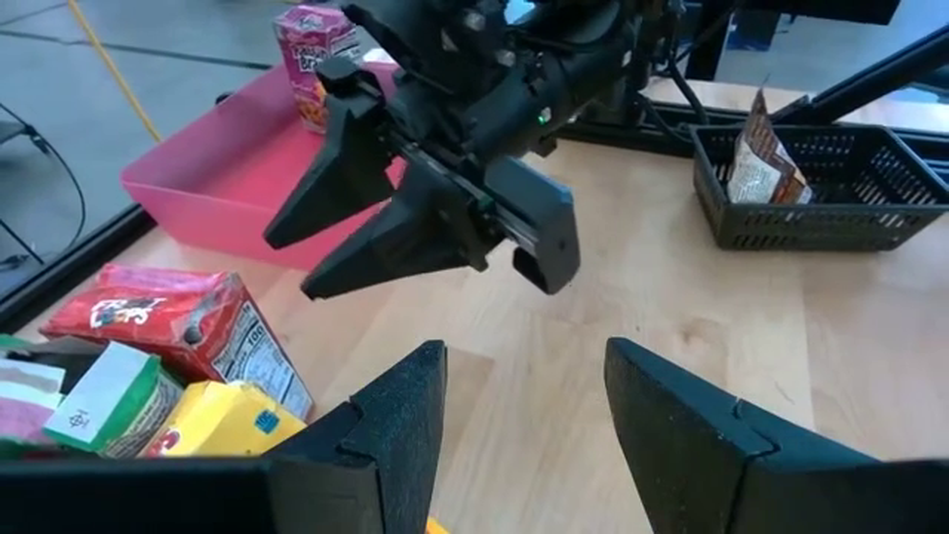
Suppose the camera sits at the origin with axes x right, y down, z forward. Where, in centimetres, is the brown packet? Answer: (20.4, -6.5, 33.9)
